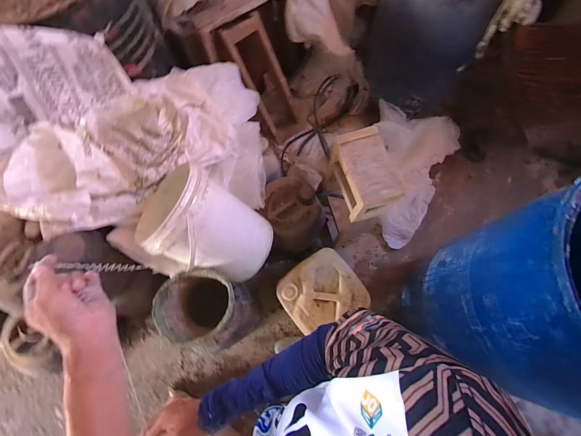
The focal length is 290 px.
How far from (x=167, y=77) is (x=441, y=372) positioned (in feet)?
4.197

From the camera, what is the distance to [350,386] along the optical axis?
0.803 feet

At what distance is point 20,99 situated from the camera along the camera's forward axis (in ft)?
2.821

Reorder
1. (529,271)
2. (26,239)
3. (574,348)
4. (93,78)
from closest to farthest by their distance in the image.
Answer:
(574,348), (529,271), (26,239), (93,78)

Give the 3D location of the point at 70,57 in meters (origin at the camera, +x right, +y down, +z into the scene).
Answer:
(-0.678, -0.495, 0.890)

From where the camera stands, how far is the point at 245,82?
4.309ft

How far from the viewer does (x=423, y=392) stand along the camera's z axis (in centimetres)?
20.7

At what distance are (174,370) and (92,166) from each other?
98.8cm

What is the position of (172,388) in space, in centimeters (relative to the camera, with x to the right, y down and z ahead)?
(-53.8, 77.8, 131.5)

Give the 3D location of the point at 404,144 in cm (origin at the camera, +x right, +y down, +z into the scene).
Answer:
(56.3, -36.2, 142.7)

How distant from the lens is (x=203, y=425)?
430 mm

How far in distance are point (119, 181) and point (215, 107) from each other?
1.443 feet

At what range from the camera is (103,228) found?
38.33 inches

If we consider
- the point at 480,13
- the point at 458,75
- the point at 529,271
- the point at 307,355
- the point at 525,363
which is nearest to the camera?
the point at 307,355

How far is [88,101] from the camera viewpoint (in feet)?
3.056

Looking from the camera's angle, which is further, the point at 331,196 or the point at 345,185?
the point at 331,196

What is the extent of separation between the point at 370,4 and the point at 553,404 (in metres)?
1.596

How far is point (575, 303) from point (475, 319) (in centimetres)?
31.2

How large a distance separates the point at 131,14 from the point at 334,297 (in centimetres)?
123.9

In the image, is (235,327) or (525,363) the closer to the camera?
(525,363)

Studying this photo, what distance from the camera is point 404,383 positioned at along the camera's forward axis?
215mm

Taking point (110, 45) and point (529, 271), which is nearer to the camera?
point (529, 271)

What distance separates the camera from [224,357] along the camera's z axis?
134.3cm
